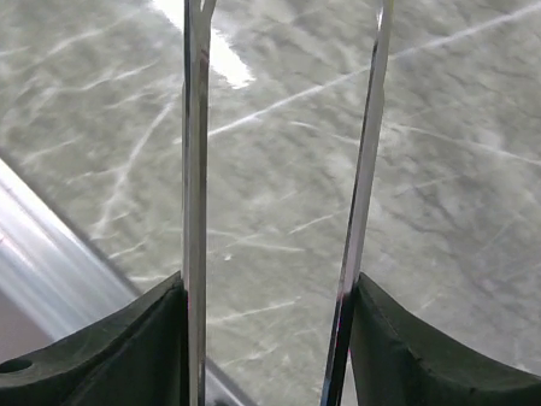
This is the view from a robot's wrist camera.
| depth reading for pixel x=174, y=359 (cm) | 11.9 |
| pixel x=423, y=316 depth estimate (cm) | 30.5 |
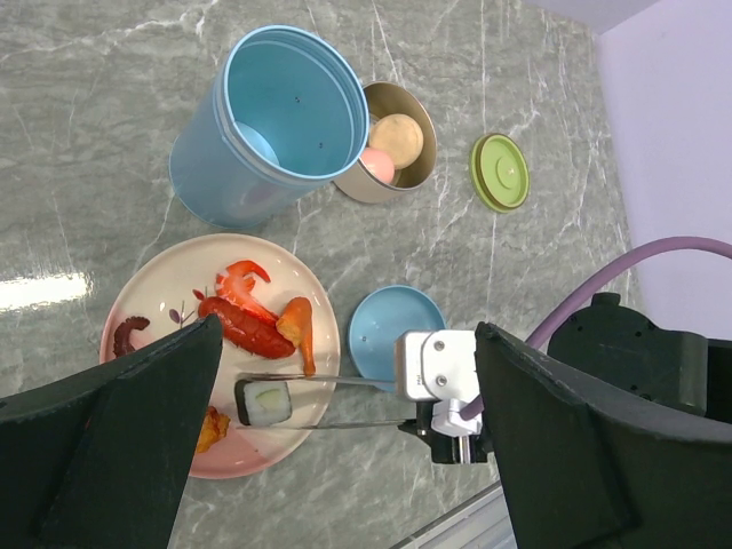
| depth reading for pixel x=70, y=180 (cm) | 34.6 |
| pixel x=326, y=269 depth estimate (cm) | 46.8 |
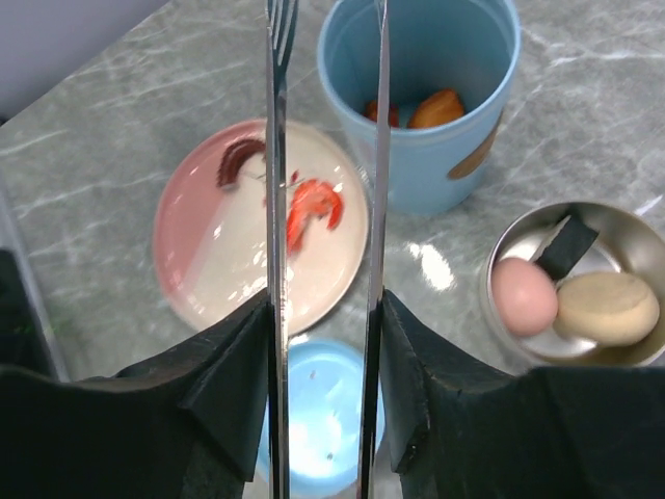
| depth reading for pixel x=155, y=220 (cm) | 39.5 |
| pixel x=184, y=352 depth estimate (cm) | 8.8 |
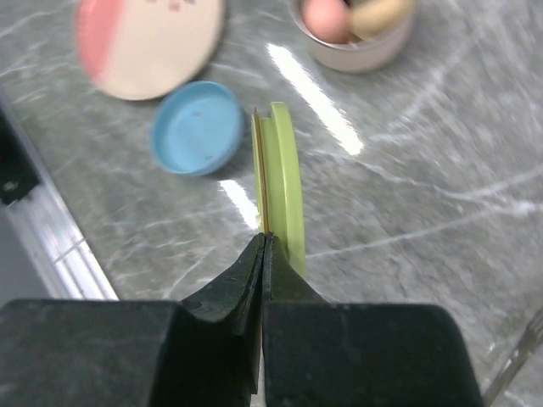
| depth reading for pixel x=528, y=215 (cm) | 31.5 |
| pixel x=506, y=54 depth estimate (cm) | 32.2 |
